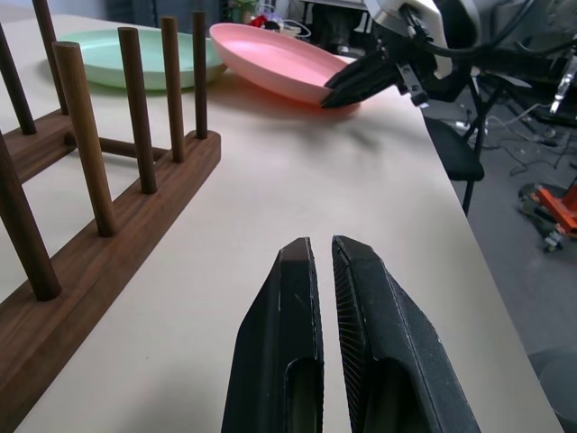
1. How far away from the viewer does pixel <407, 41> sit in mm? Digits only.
300
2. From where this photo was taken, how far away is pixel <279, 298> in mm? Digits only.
71
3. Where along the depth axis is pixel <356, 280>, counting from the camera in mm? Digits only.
74
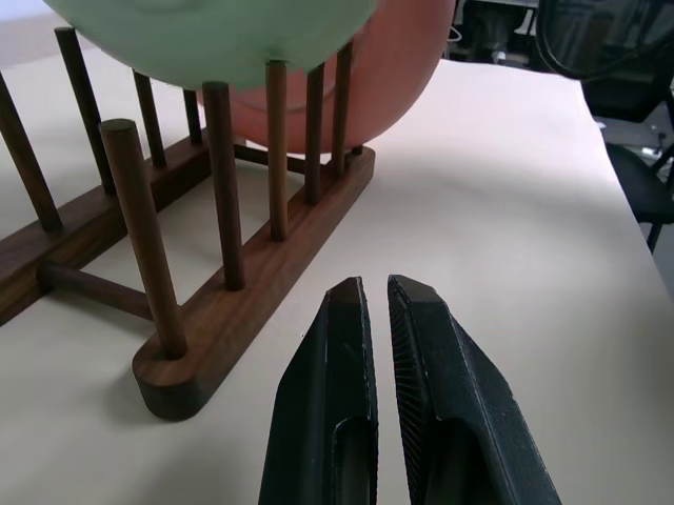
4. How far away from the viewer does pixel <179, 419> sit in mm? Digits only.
143
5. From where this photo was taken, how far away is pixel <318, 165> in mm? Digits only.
219
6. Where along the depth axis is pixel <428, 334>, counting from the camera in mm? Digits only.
73
